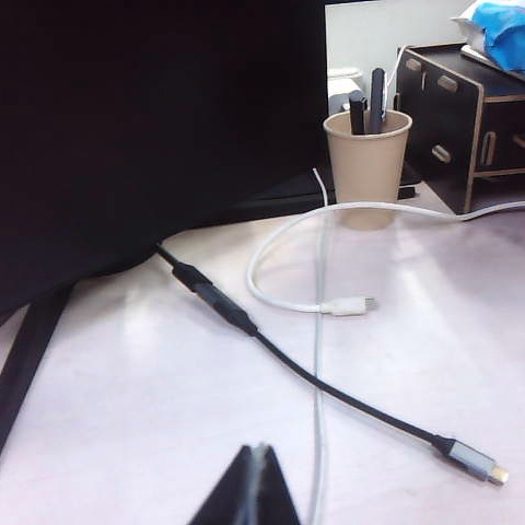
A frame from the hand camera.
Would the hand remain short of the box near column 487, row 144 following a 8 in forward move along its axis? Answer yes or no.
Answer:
Yes.
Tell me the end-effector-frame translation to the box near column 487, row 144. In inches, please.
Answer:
6.2 in right, then 1.5 in down, then 14.0 in forward.
